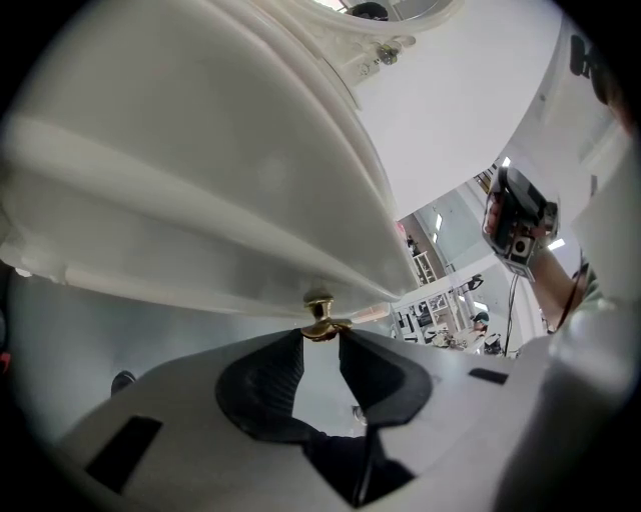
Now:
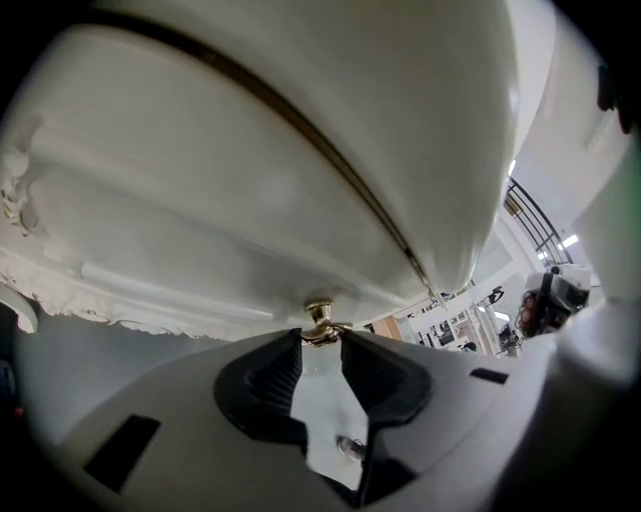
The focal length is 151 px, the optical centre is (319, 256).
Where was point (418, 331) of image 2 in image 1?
[397, 310]
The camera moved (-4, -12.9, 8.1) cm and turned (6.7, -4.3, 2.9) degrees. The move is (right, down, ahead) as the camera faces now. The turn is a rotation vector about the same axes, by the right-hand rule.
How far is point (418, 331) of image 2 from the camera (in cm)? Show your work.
Same point in image 1: (397, 310)
Lens distortion: too large to triangulate
Depth ~ 264.3 cm
